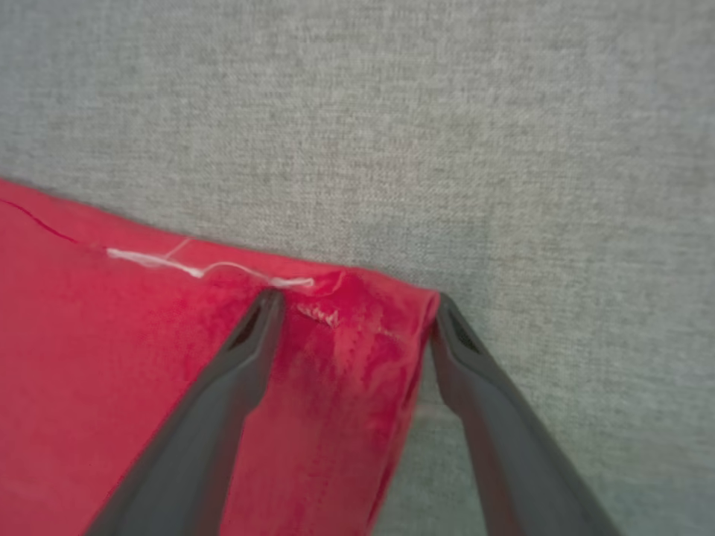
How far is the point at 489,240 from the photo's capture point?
9.1 centimetres

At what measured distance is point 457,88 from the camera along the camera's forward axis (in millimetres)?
90

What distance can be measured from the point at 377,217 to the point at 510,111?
4.0cm

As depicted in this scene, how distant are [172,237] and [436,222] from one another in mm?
73

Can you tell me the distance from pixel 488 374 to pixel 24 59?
16.3cm

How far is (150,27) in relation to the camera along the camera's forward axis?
99mm

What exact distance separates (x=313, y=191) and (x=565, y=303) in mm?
68

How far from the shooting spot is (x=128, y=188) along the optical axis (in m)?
0.104

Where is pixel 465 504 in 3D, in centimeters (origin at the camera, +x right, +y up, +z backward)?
(2.9, -6.4, -9.9)

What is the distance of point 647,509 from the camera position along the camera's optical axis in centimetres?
9.2

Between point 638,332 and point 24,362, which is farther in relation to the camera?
point 24,362

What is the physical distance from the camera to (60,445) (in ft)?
0.382

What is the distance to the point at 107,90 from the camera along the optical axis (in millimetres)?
102

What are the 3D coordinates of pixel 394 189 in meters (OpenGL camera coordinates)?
(0.009, 0.020, -0.093)

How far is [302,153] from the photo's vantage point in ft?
0.314

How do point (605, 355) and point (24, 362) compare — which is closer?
point (605, 355)
